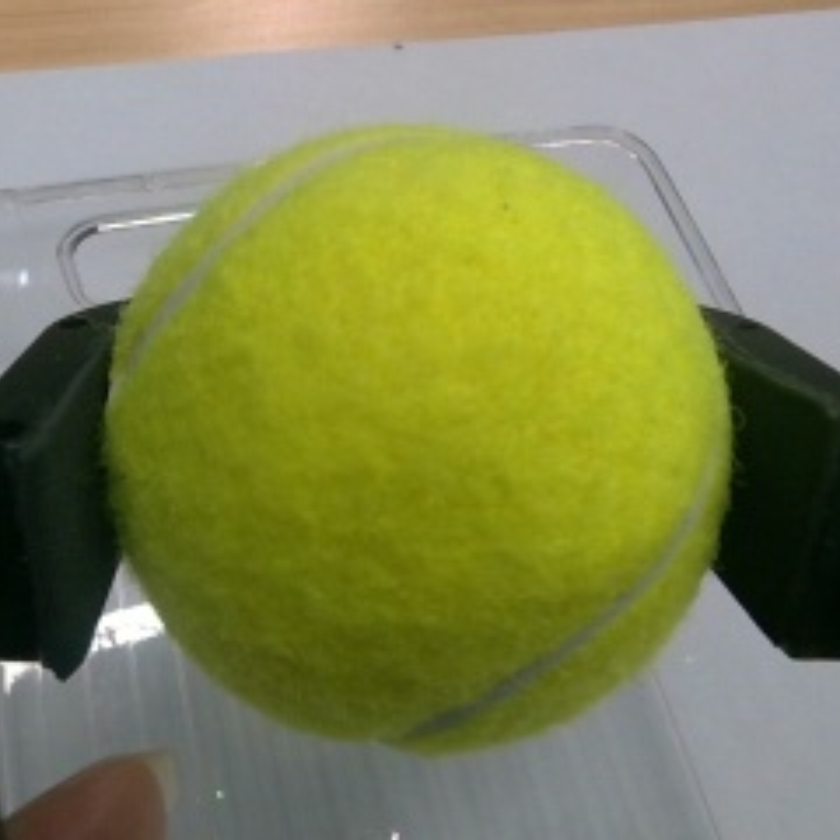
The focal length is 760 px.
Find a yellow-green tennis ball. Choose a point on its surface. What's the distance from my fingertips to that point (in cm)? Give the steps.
Where the fingertips would meet: at (383, 387), depth ~ 10.8 cm
Yellow-green tennis ball: at (418, 414), depth ~ 7.0 cm
Forward = object depth - fingertip depth = 7.0 - 10.8 = -3.8 cm
Right of the fingertips ~ 0.2 cm
Down from the fingertips ~ 0.4 cm
Total distance = sqrt(forward**2 + right**2 + down**2) = sqrt((-3.8)**2 + 0.2**2 + 0.4**2) = 3.8 cm
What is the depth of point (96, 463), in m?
0.090
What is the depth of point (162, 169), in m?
0.239
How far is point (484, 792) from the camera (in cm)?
17.1
